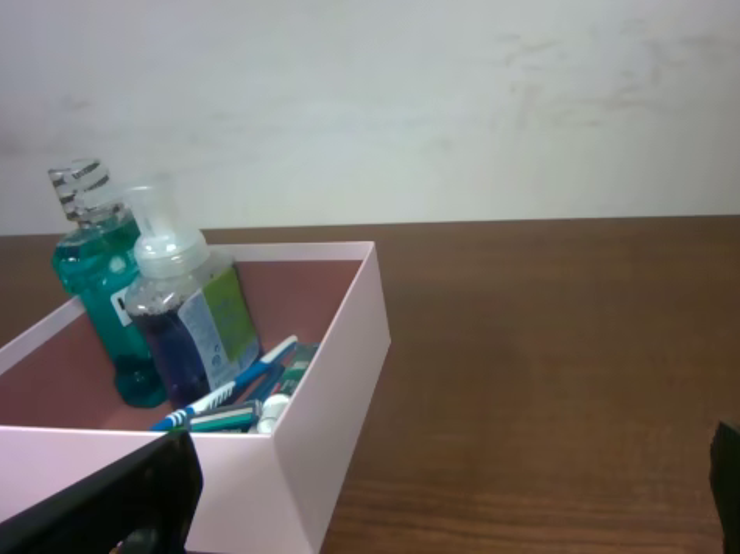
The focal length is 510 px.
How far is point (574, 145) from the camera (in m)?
0.574
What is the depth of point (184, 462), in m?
0.091
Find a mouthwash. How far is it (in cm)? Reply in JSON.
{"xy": [94, 263], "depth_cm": 31.8}
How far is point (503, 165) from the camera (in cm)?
59.8
